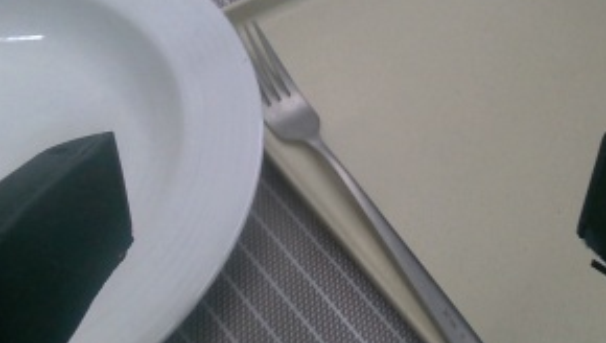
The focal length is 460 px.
Input: I want to know how far the fork at (414,270) is from the camera. In metres, please. Format: JSON
Output: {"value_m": 0.187}
Input: Estimate the camera's range to the beige tray at (510,105). In metres, please. Format: JSON
Output: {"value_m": 0.240}
Input: depth from camera for the point at (218,80)
In metres, please. Format: JSON
Output: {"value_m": 0.187}
